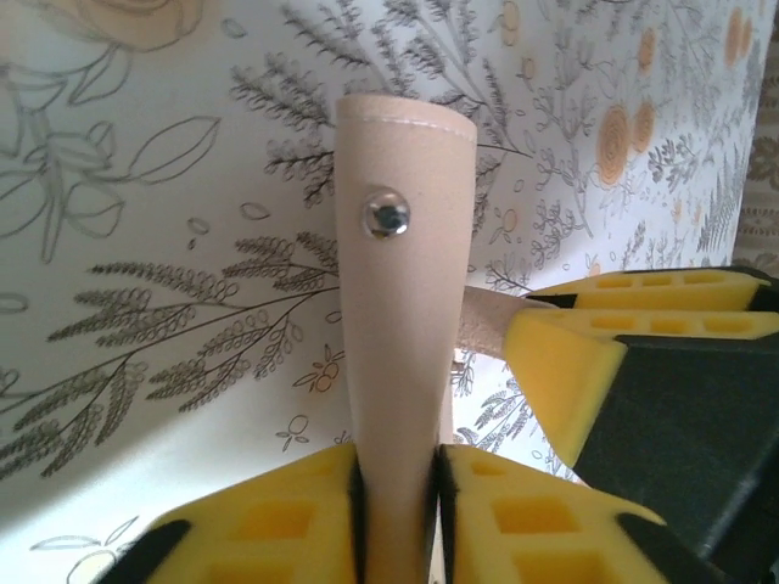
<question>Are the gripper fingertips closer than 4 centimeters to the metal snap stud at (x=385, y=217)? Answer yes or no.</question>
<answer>no</answer>
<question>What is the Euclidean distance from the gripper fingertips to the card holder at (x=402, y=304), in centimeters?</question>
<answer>approximately 4.0 centimeters</answer>
